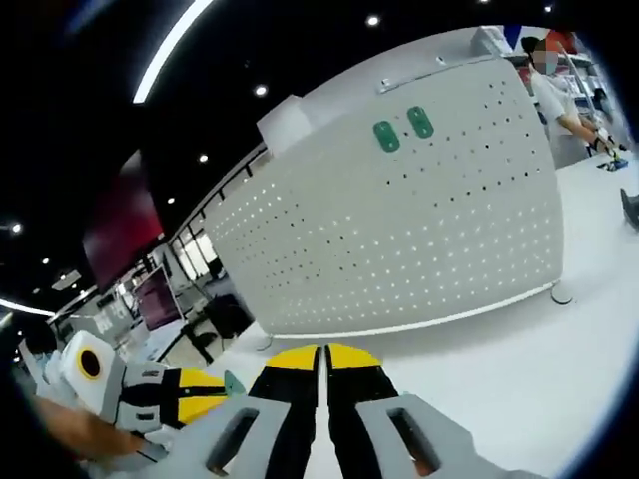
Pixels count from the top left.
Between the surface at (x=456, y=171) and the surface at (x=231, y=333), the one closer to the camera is the surface at (x=456, y=171).
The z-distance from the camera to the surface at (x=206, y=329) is 318.3cm.
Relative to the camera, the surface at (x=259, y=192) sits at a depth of 36.9cm.
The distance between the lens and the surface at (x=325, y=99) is 237.5cm.
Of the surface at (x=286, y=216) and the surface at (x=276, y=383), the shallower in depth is the surface at (x=276, y=383).
